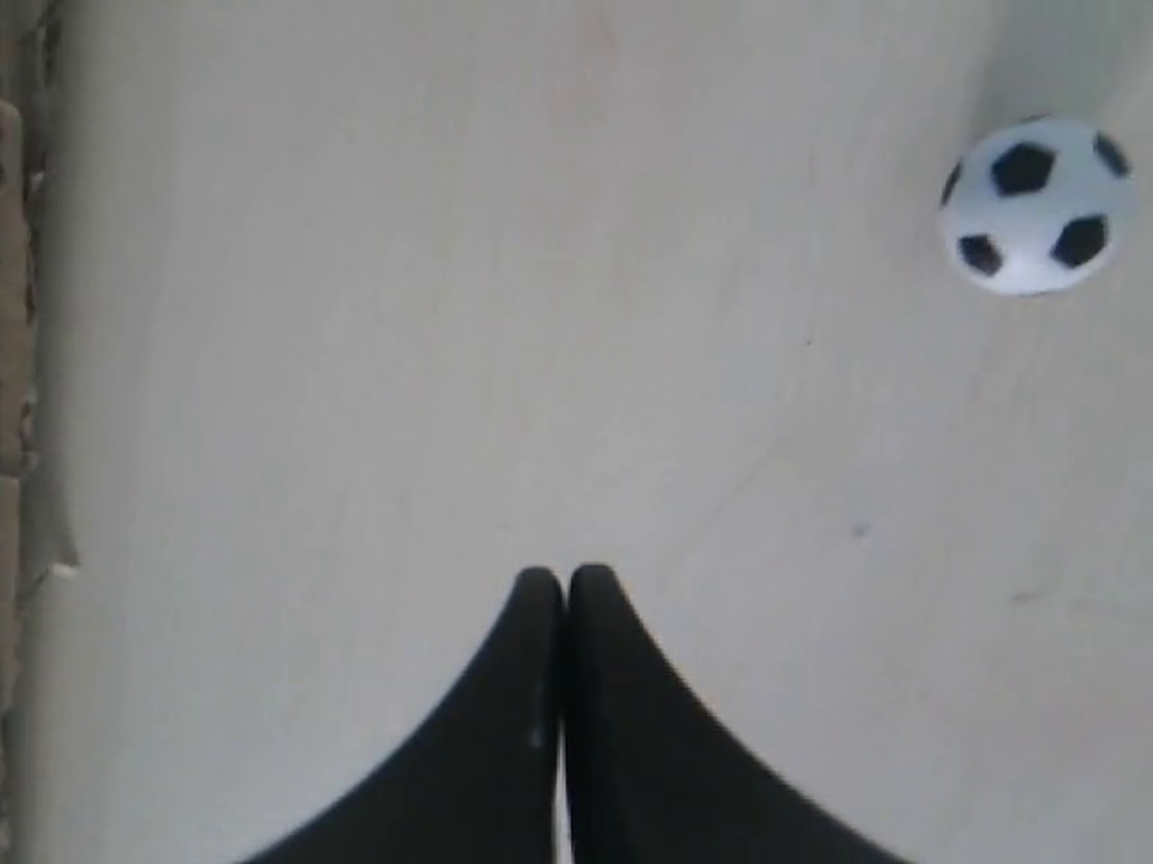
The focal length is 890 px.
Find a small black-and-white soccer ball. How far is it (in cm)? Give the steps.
Pixel: (1038, 202)
Endpoints: (1025, 121), (1049, 290)
Size in pixels = sqrt((1049 - 1025)^2 + (290 - 121)^2) = 171 px
True size ≈ 3.4 cm
Depth = focal length * true size / size in pixels = 890 * 3.4 / 171 = 17.7 cm
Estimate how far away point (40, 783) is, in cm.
26.9
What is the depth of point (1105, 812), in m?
0.266
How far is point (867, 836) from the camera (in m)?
0.269
